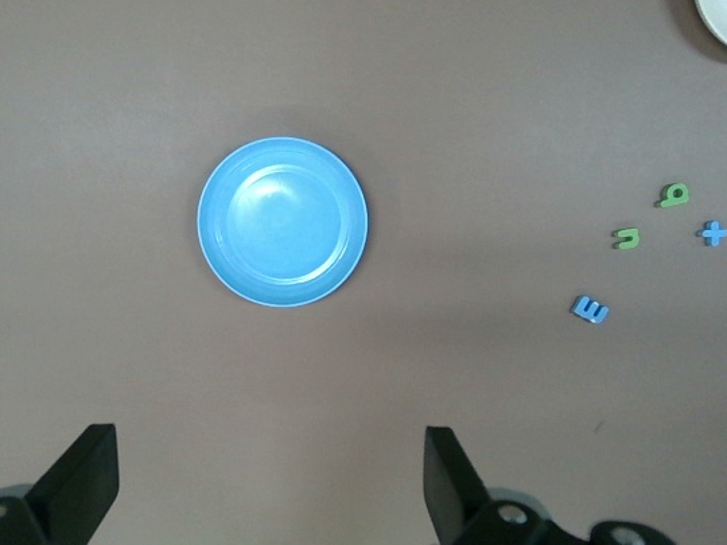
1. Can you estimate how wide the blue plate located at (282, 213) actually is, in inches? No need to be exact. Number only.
8
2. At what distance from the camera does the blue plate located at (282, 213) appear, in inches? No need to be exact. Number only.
25
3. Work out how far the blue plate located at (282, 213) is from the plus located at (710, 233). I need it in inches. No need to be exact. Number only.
20
